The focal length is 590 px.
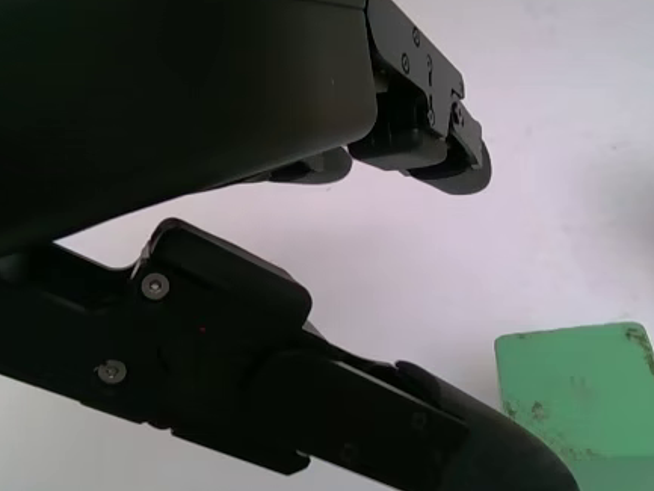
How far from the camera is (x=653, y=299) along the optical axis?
256 millimetres

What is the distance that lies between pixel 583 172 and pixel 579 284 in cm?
7.1

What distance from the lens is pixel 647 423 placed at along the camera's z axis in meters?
0.168

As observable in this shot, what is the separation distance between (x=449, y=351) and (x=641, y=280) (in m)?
0.092

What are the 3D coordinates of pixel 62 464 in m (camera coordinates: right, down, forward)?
(-0.125, 0.104, 0.275)

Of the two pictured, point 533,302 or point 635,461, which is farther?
point 533,302

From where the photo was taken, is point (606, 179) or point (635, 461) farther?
point (606, 179)

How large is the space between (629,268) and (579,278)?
0.022 metres

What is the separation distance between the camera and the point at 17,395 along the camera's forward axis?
0.312 m

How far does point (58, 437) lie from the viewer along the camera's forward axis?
28.6 cm

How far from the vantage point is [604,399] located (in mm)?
176

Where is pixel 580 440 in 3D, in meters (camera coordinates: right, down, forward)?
(0.074, 0.057, 0.170)

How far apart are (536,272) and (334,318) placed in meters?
0.099

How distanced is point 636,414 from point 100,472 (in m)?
0.223

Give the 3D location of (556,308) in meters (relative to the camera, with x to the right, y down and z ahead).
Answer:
(0.103, 0.029, 0.265)

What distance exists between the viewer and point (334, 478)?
0.239 meters

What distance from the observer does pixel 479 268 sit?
0.944 ft

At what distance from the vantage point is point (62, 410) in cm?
29.6

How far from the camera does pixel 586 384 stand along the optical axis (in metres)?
0.181

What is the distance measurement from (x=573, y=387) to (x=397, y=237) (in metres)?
0.145
